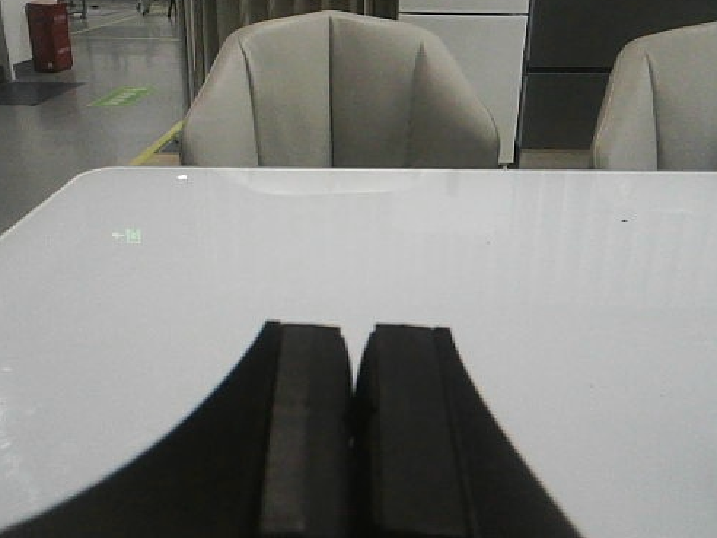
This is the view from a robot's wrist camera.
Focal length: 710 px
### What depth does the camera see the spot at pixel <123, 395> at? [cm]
I'd say 46 cm.

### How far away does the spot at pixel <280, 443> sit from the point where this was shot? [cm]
That's 9 cm.

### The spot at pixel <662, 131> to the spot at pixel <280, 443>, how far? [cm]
109 cm or so.

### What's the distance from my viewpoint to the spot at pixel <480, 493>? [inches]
I'd estimate 3 in.

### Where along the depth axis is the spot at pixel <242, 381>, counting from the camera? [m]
Somewhere near 0.10 m.

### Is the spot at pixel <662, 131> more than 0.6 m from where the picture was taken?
Yes

